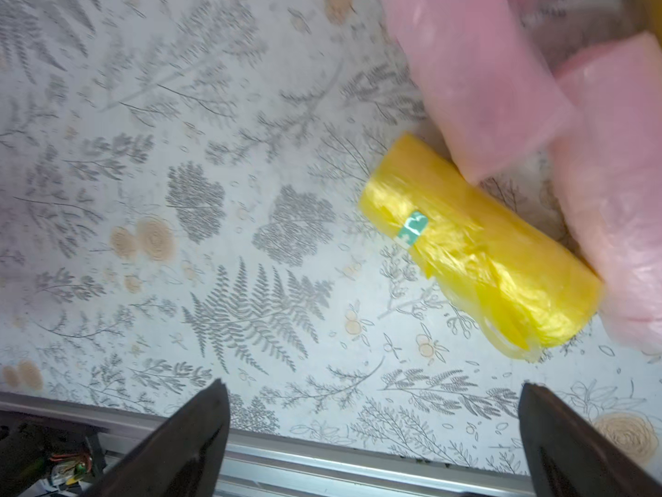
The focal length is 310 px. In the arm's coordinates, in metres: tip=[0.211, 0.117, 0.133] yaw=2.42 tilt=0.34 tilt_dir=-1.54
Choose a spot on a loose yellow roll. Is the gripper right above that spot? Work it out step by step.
Loose yellow roll: at (485, 257)
Spot straight below the gripper: (417, 265)
Gap right in the image ≈ 0.040 m
Gap up in the image ≈ 0.023 m
Image right, in the arm's axes = (cos(yaw), sin(yaw)) = (cos(2.42), sin(2.42)) = (-0.751, 0.661)
Image up, in the arm's axes = (-sin(yaw), cos(yaw)) = (-0.661, -0.751)
Move = gap right * image right + gap up * image up = 0.040 * (-0.751, 0.661) + 0.023 * (-0.661, -0.751) = (-0.045, 0.009) m
Target = tip + move = (0.211, 0.117) + (-0.045, 0.009) = (0.166, 0.126) m
Length of the move = sqrt((-0.045)^2 + 0.009^2) = 0.046 m
Lined up (within 0.02 m)? 0.046 >= 0.02, so no
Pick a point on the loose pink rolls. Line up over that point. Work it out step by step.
Loose pink rolls: at (643, 248)
Spot straight below the gripper: (417, 265)
Gap right in the image ≈ 0.108 m
Gap up in the image ≈ 0.033 m
Image right, in the arm's axes = (cos(yaw), sin(yaw)) = (cos(2.42), sin(2.42)) = (-0.751, 0.661)
Image up, in the arm's axes = (-sin(yaw), cos(yaw)) = (-0.661, -0.751)
Move = gap right * image right + gap up * image up = 0.108 * (-0.751, 0.661) + 0.033 * (-0.661, -0.751) = (-0.103, 0.047) m
Target = tip + move = (0.211, 0.117) + (-0.103, 0.047) = (0.108, 0.164) m
Length of the move = sqrt((-0.103)^2 + 0.047^2) = 0.113 m
Lined up already (within 0.02 m)? 0.113 >= 0.02, so no
